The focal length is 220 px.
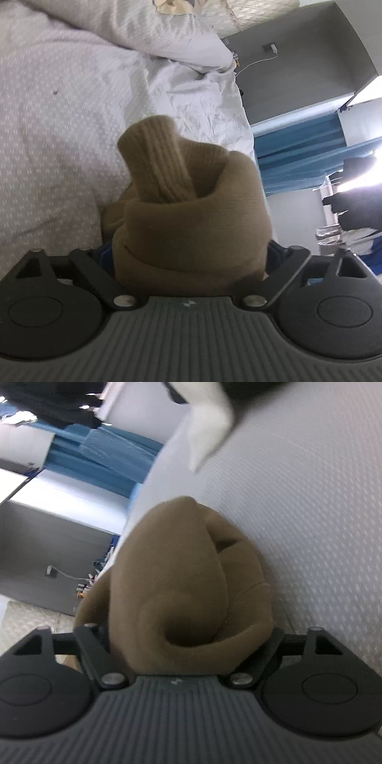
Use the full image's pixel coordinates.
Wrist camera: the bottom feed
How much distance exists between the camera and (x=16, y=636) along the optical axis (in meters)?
0.969

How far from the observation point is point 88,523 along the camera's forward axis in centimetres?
140.4

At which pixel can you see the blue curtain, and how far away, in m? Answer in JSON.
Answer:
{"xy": [103, 455], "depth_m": 1.200}

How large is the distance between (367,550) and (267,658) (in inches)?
3.31

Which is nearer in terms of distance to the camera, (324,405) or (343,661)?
(343,661)

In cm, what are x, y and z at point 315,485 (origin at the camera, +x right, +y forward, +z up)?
(9.1, 12.9, 6.2)

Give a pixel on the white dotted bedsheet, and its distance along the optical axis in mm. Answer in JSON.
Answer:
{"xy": [336, 529], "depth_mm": 112}

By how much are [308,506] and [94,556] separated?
1608mm

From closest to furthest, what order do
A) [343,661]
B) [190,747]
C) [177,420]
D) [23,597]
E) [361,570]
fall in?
[190,747] → [343,661] → [361,570] → [23,597] → [177,420]

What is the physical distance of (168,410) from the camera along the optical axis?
161.0 cm

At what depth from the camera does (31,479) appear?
1414mm

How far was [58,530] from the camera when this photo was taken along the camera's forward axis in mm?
1309

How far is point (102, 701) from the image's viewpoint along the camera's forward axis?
5.1cm

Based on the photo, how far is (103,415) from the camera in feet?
4.882

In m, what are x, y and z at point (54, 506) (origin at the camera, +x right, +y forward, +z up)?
(-1.021, 1.344, 0.495)

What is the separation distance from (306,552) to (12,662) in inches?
6.51

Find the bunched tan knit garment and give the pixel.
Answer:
(189, 588)

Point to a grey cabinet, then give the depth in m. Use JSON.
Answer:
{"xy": [36, 546], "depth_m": 1.327}

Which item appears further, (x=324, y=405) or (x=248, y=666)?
(x=324, y=405)

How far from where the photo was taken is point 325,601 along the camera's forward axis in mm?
113

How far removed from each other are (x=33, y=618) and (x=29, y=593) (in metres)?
0.242
